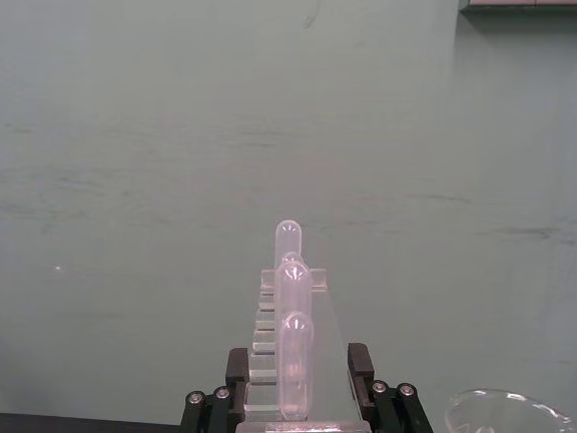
camera depth of the spot at [28, 276]	655 mm.
closer to viewer the spot at [188, 355] vs the spot at [568, 102]	The spot at [568, 102].
distance from camera to the spot at [57, 79]	577 mm.
dist the spot at [441, 398] to the spot at [146, 48]	732 mm.
estimated depth of the spot at [441, 398]	674 mm.
the spot at [568, 102]–the spot at [357, 43] distance	312 mm.
the spot at [146, 48] depth estimate	561 mm.
